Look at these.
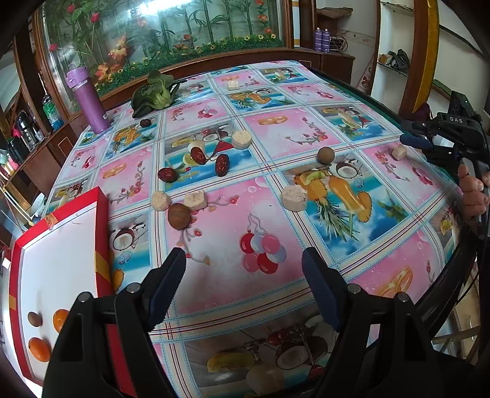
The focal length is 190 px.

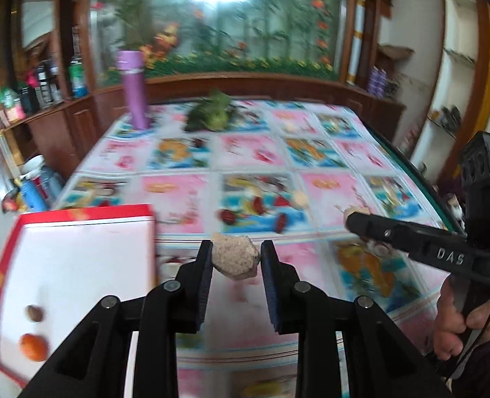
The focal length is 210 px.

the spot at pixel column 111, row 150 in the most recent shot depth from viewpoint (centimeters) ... 42
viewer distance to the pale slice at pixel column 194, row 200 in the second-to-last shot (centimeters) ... 19
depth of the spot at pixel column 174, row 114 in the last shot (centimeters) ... 57
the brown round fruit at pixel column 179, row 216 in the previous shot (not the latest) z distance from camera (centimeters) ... 18
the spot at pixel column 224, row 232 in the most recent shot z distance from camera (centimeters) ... 28
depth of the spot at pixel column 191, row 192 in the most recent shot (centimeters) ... 33
